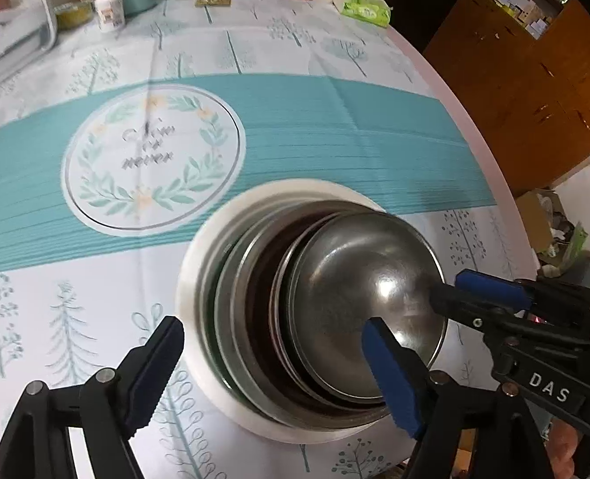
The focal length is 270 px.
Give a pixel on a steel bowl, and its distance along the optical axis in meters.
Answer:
(365, 299), 0.150 meters

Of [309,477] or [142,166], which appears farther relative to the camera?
[142,166]

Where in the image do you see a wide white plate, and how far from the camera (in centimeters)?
(201, 286), 19.2 centimeters

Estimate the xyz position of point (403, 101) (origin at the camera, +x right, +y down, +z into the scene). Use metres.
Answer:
(0.184, -0.226, 0.387)

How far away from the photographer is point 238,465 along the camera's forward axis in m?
0.162

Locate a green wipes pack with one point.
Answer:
[363, 6]

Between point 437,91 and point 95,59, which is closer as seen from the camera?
point 95,59

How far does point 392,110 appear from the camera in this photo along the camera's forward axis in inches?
14.39

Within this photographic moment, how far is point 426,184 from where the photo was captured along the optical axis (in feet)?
1.061

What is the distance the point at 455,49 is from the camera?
1351 mm

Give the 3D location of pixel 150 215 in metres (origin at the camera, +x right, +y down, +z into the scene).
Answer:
(-0.127, -0.022, 0.217)

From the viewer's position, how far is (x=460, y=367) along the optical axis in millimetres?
246

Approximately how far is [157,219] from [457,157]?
43.1cm

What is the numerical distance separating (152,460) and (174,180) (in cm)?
25.2

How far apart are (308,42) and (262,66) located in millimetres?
136

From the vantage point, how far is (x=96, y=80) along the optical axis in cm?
25.6

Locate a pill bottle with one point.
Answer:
[110, 8]

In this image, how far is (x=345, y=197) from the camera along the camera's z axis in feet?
0.832

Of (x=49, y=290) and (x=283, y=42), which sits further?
(x=283, y=42)

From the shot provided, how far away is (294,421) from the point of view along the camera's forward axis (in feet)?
0.460

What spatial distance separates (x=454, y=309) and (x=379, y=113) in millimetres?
313
